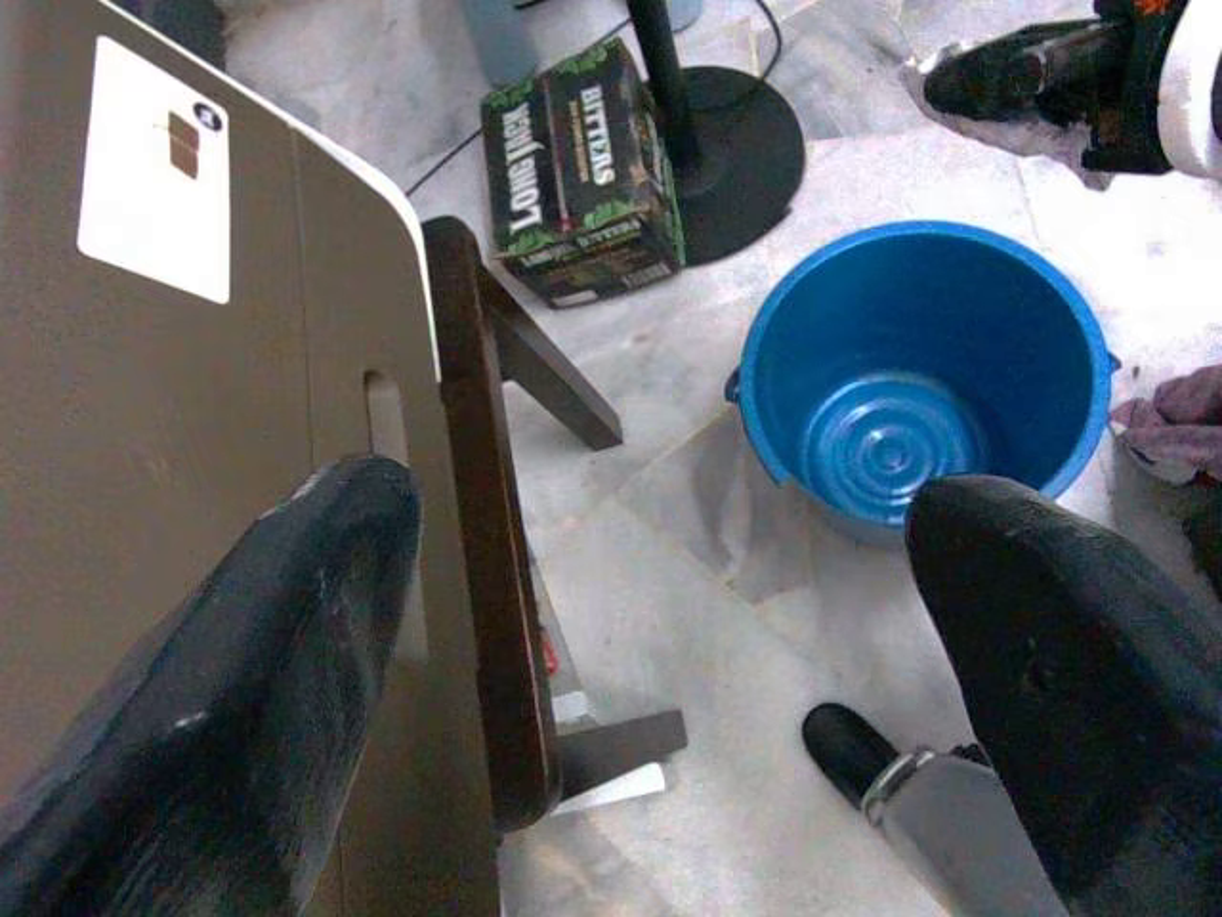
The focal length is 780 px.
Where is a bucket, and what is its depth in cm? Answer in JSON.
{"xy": [892, 396], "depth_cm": 81.2}
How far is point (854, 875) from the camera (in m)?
0.713
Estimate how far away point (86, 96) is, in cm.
26.4
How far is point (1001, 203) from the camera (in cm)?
84.5
